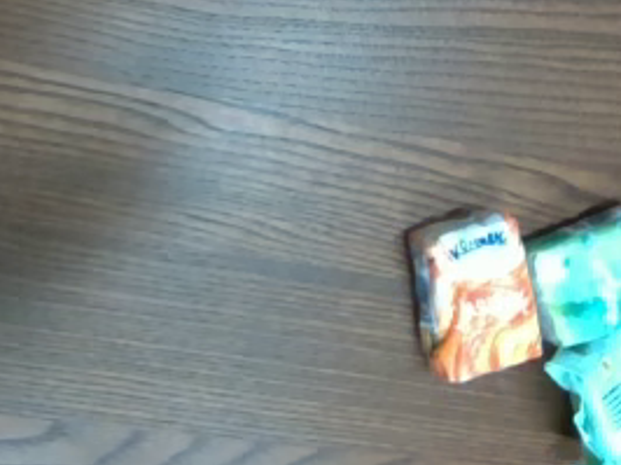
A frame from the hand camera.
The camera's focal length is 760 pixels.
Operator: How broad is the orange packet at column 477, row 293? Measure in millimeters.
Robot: 57 mm
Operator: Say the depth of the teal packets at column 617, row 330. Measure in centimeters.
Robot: 38.0 cm
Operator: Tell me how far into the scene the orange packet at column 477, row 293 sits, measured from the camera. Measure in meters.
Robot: 0.363 m
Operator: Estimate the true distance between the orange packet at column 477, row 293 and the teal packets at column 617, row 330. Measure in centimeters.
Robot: 8.2 cm
